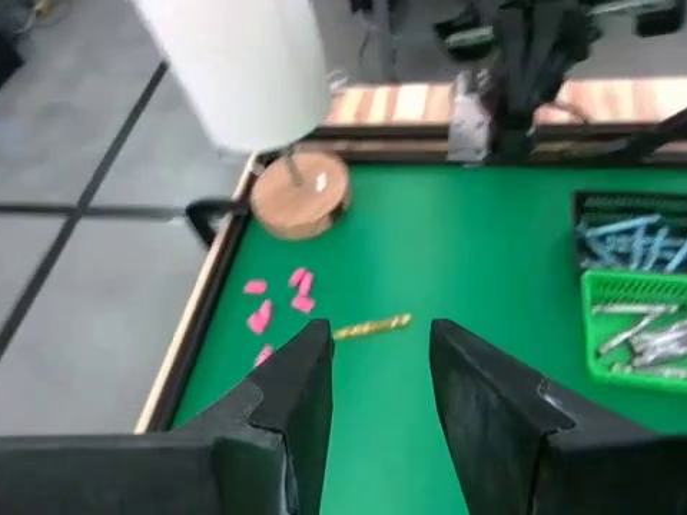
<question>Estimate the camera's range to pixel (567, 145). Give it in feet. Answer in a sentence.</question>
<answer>The z-distance from the camera to pixel (567, 145) is 2.1 feet.</answer>
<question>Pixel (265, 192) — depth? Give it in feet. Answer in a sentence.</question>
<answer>The range from the camera to pixel (265, 192) is 2.2 feet.</answer>
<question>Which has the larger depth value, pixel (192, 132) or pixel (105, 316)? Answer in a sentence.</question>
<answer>As for pixel (192, 132) and pixel (105, 316), the farther away is pixel (192, 132).</answer>
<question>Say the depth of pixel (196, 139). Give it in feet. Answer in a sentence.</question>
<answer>Judging by eye, pixel (196, 139) is 6.8 feet from the camera.</answer>
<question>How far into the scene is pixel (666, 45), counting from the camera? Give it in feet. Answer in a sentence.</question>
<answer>The estimated depth of pixel (666, 45) from the camera is 5.9 feet.</answer>
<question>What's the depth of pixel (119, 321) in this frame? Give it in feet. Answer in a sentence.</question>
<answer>Pixel (119, 321) appears at a camera distance of 5.1 feet.</answer>
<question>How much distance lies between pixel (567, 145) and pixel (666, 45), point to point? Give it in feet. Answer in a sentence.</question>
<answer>Going straight from pixel (567, 145) to pixel (666, 45) covers 5.4 feet.</answer>
